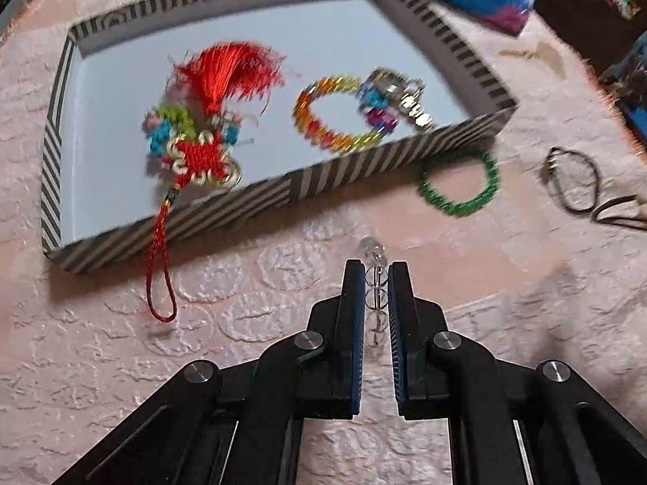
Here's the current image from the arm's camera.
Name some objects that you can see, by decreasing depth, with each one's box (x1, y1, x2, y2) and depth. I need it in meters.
- red tassel knot ornament: [146, 41, 285, 322]; 0.248 m
- orange bead bracelet: [293, 75, 385, 153]; 0.240 m
- green bead bracelet: [418, 149, 500, 217]; 0.236 m

